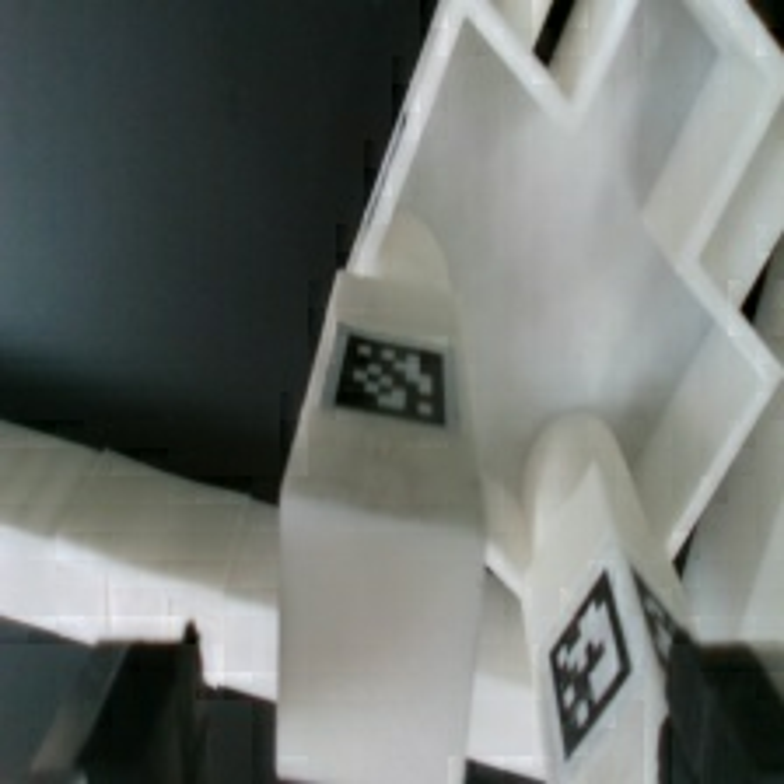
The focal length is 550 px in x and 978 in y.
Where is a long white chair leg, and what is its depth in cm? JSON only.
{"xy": [379, 526], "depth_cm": 7.5}
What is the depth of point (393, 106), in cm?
15.7
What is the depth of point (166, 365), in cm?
18.0
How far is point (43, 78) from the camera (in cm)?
15.9
